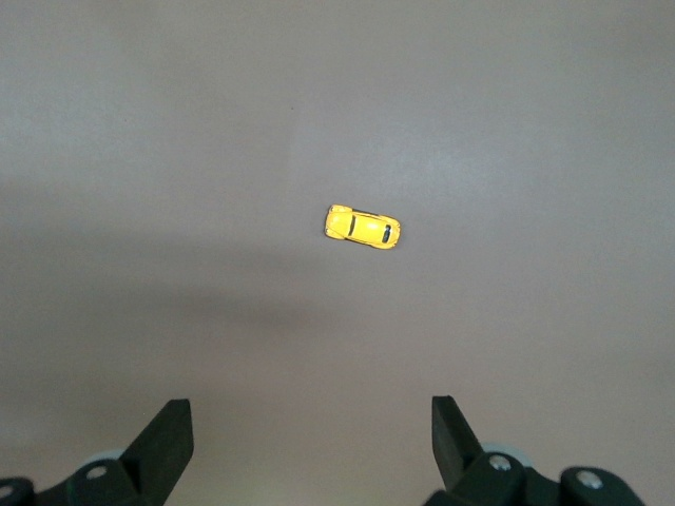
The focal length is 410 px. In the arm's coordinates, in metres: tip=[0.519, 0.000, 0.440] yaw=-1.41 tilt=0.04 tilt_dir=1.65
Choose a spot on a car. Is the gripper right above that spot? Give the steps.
Car: at (378, 231)
Going straight down, the gripper lands at: (342, 260)
Gap right in the image ≈ 0.052 m
Gap up in the image ≈ 0.044 m
Image right, in the arm's axes = (cos(yaw), sin(yaw)) = (cos(-1.41), sin(-1.41)) = (0.160, -0.987)
Image up, in the arm's axes = (-sin(yaw), cos(yaw)) = (0.987, 0.160)
Move = gap right × image right + gap up × image up = 0.052 × (0.160, -0.987) + 0.044 × (0.987, 0.160) = (0.052, -0.044) m
Target = tip + move = (0.519, 0.000) + (0.052, -0.044) = (0.571, -0.044) m
Length of the move = √(0.052² + (-0.044)²) = 0.068 m
Lined up (within 0.02 m)? 0.068 ≥ 0.02, so no
